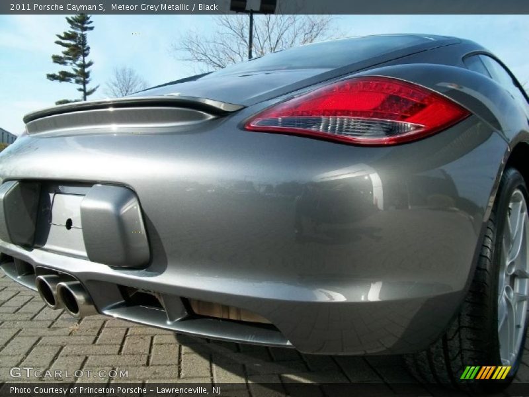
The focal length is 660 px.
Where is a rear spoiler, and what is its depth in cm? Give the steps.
Location: (127, 115)
Edges: (24, 121), (242, 107)
Apparent size = sqrt((242 - 24)^2 + (121 - 107)^2) = 218 px
True size ≈ 69.3 cm
Distance from the camera = focal length * true size / apparent size = 660 * 69.3 / 218 = 209.8 cm
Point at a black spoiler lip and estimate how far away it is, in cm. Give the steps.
Location: (138, 101)
Edges: (25, 115), (241, 105)
Apparent size = sqrt((241 - 25)^2 + (115 - 105)^2) = 216 px
True size ≈ 66.9 cm
Distance from the camera = focal length * true size / apparent size = 660 * 66.9 / 216 = 204.4 cm
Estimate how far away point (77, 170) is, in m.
2.097
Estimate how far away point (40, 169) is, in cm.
223.3
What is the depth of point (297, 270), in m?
1.824
